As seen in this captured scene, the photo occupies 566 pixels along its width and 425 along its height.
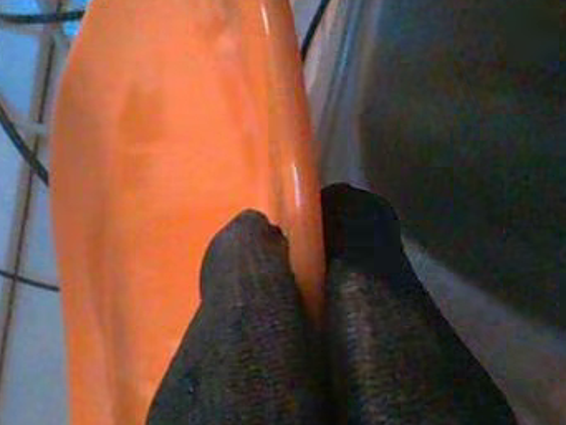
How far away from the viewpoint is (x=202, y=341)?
0.069 meters

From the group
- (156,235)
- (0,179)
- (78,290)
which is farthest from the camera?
(0,179)

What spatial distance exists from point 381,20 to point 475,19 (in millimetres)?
59

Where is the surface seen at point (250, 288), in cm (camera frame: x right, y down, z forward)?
(-0.4, 0.9, 7.4)

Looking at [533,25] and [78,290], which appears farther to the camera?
[533,25]

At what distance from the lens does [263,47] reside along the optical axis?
0.089 meters

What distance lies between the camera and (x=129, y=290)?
0.223 m

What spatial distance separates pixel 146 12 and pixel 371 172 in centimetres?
21.3

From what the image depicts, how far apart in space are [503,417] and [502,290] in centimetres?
17.7

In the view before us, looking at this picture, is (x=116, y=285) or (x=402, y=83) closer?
(x=116, y=285)

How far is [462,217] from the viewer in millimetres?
328

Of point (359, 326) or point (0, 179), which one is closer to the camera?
point (359, 326)

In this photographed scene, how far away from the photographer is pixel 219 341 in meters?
0.068

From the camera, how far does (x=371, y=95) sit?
408 mm

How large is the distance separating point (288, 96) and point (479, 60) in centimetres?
35.8

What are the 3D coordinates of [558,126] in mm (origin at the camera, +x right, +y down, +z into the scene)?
(162, -51, 398)

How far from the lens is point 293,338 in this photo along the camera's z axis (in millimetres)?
69

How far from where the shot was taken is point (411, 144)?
38.8cm

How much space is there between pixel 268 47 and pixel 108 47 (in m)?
0.139

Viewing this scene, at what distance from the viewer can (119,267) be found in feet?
0.749

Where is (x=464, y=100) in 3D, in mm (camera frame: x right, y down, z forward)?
(109, -68, 405)

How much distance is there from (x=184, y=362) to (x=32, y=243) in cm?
46.2

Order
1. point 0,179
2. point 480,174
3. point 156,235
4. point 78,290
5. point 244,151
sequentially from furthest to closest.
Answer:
point 0,179, point 480,174, point 78,290, point 156,235, point 244,151
